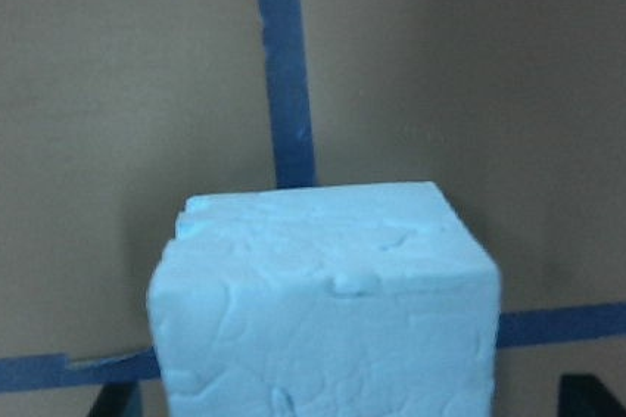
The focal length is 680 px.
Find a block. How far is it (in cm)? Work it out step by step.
Pixel: (323, 319)
Endpoints: (153, 341), (494, 341)
Size in the image = 494 − 153 = 341 px
Physical size ≈ 5.7 cm
Distance = focal length × physical size / size in the image = 680 × 5.7 / 341 = 11.4 cm
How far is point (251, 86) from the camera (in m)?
0.16
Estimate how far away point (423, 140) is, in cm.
16.7
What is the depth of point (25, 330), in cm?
17.7
